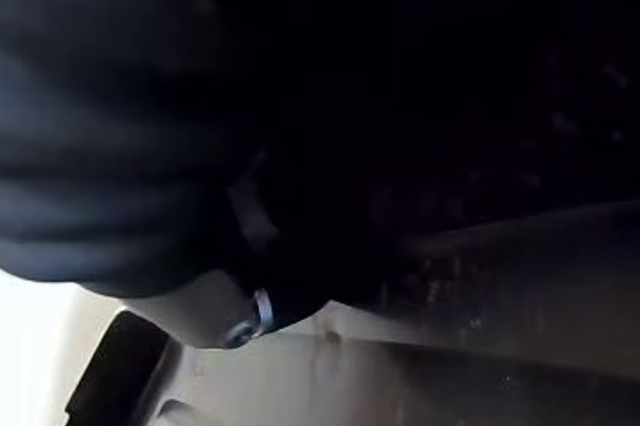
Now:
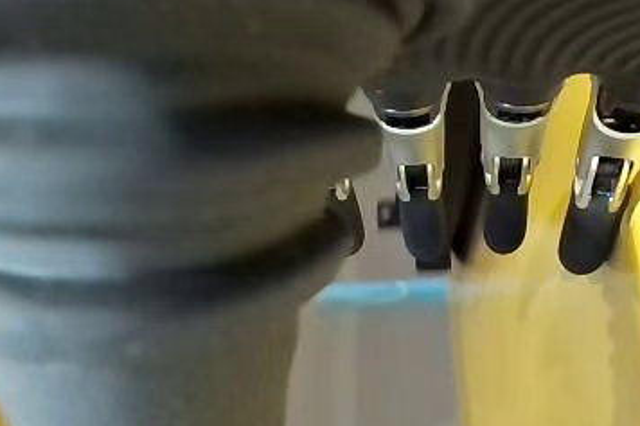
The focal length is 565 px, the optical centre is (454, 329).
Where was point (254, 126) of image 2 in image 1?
on the gripper
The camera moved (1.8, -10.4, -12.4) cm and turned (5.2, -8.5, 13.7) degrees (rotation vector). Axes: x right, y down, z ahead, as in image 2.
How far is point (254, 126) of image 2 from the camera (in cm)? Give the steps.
In image 1: it moves with the camera, so can't triangulate
Estimated depth: about 5.2 cm
